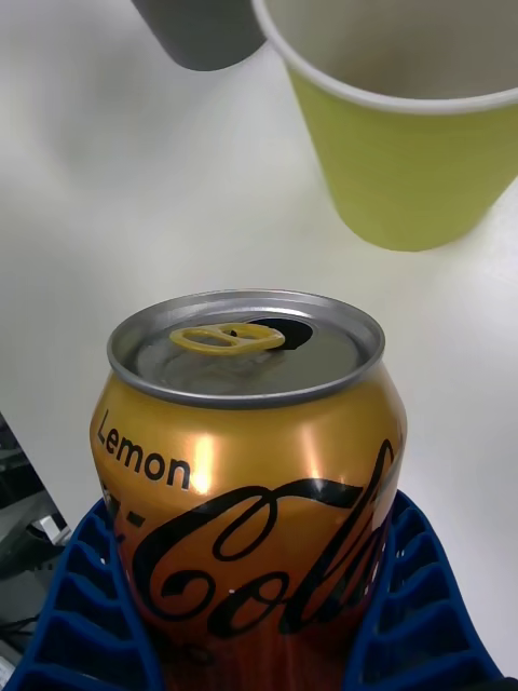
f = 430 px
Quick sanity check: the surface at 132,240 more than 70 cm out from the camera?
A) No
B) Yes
A)
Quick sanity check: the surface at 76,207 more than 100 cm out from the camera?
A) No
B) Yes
A)
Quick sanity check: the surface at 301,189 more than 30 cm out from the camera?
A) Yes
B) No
A)
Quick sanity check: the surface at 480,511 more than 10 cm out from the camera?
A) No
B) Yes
B)
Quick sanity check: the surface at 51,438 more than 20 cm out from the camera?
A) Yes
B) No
A)
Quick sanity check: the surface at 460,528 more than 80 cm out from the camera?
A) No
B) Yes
A)
